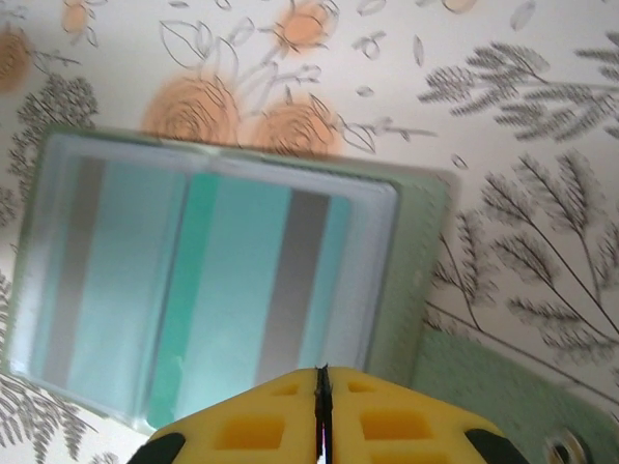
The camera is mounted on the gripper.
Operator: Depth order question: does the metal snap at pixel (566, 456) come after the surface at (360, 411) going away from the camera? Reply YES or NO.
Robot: YES
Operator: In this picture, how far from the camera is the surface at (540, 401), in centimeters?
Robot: About 10.4 centimeters.
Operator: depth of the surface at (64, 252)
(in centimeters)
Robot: Approximately 15.2 centimeters.
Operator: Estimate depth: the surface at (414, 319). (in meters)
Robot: The surface at (414, 319) sits about 0.115 meters away.
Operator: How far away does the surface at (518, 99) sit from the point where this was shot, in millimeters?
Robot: The surface at (518, 99) sits about 109 millimeters away.
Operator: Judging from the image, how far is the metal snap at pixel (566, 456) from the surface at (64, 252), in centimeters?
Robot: I'd say 17.3 centimeters.
